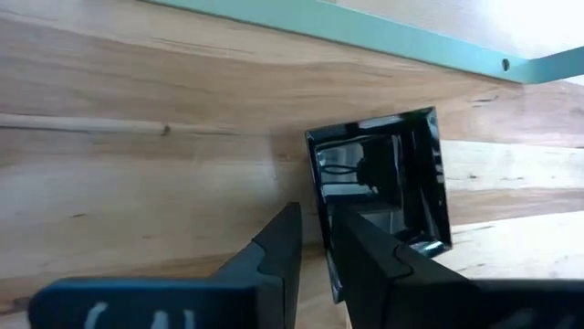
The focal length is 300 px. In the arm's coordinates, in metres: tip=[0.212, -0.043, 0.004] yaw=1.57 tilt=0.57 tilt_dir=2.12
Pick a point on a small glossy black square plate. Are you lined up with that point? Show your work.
Small glossy black square plate: pixel (379, 178)
Going straight down, the gripper lands at: (305, 212)
Error right in the picture ≈ 0.023 m
Error up in the picture ≈ 0.014 m
Picture right, in the arm's axes = (cos(yaw), sin(yaw)) = (cos(1.57), sin(1.57)) = (0.001, 1.000)
Picture up, in the arm's axes = (-sin(yaw), cos(yaw)) = (-1.000, 0.001)
Move = error right · picture right + error up · picture up = 0.023 · (0.001, 1.000) + 0.014 · (-1.000, 0.001) = (-0.014, 0.023) m
Goal = tip + move = (0.212, -0.043) + (-0.014, 0.023) = (0.198, -0.020) m
Distance to move = √((-0.014)² + 0.023²) = 0.027 m
Lined up (within 0.02 m)? 0.027 ≥ 0.02, so no
